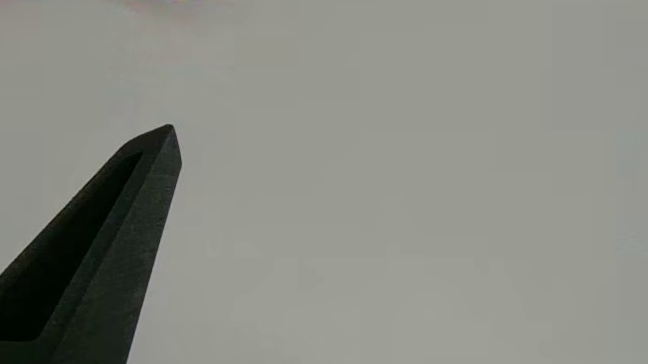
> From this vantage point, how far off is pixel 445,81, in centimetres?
That's 37.6 centimetres.
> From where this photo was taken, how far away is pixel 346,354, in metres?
I'd estimate 0.318 metres.
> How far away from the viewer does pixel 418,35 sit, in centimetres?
I'd estimate 38.7 centimetres.
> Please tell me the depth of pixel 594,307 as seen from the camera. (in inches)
Close to 12.9 inches.
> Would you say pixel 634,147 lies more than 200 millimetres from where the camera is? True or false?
True.
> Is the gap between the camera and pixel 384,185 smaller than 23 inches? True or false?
True.
